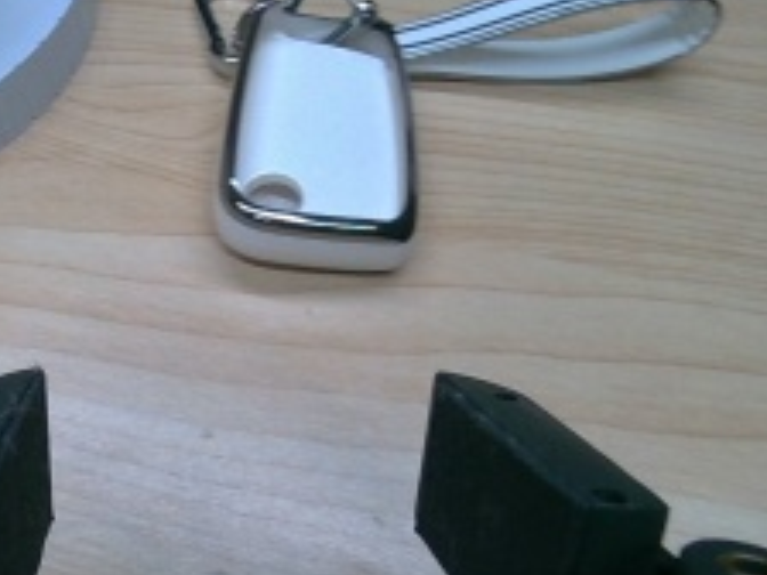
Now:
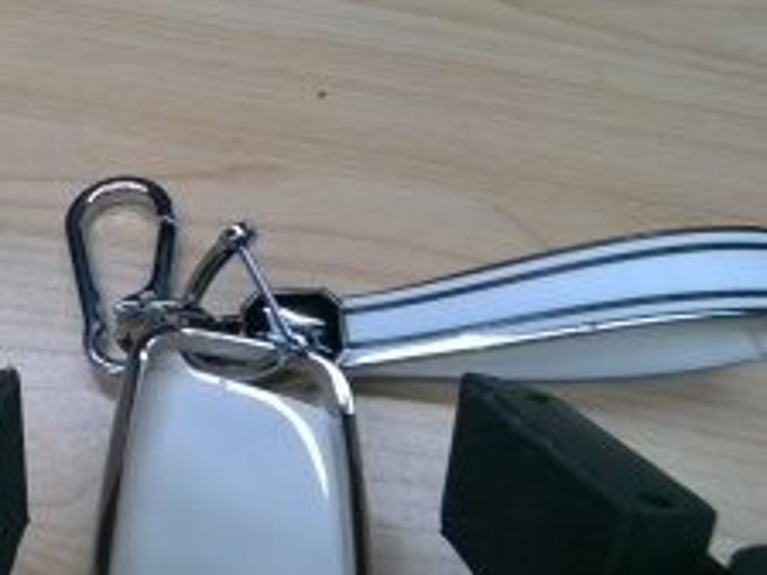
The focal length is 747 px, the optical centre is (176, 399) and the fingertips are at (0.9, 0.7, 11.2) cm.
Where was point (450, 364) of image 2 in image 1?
[465, 58]
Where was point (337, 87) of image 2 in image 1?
out of view
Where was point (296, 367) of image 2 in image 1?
[361, 36]
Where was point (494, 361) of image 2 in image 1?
[495, 59]
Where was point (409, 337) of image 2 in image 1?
[435, 39]
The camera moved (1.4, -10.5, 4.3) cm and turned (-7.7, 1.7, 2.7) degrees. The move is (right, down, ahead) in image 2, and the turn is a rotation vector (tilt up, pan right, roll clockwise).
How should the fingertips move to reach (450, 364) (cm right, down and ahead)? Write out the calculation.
In image 1: (465, 58)
Lens distortion: small
Without the rotation = (465, 58) rotated by (7.7, -1.7, -2.7) degrees = (441, -81)
Disparity in y = -81 - 364 = -445 px
Pixels from centre = -81 - 399 = -480 px
Depth = (focal length × move down - pixels from centre × move ahead) / disparity = (747 × (-10.5) - (-480) × 4.3) / (-445) = (-7843.5 - (-2064)) / (-445) = -5779.5 / (-445) = 13.0 cm
Right of the camera = (x - centre x) × depth / focal length = (450 - 176) × 13.0 / 747 = 4.8 cm
Down from the camera = (y - centre y) × depth / focal length = (364 - 399) × 13.0 / 747 = -0.6 cm
Offset = (right, down, depth) - fingertips = (4.8, -0.6, 13.0) - (0.9, 0.7, 11.2) = (3.9, -1.3, 1.8) cm
Is that point where the fingertips would close? no
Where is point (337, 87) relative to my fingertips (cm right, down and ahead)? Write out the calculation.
In image 1: out of view, so can't triangulate
Depth ≈ 16.4 cm
Right of the camera = (x - centre x) × depth / focal length = (337 - 176) × 16.4 / 747 = 3.5 cm
Down from the camera = (y - centre y) × depth / focal length = (87 - 399) × 16.4 / 747 = -6.8 cm
Offset = (right, down, depth) - fingertips = (3.5, -6.8, 16.4) - (0.9, 0.7, 11.2) = (2.6, -7.5, 5.2) cm
Is that point where the fingertips would close? no
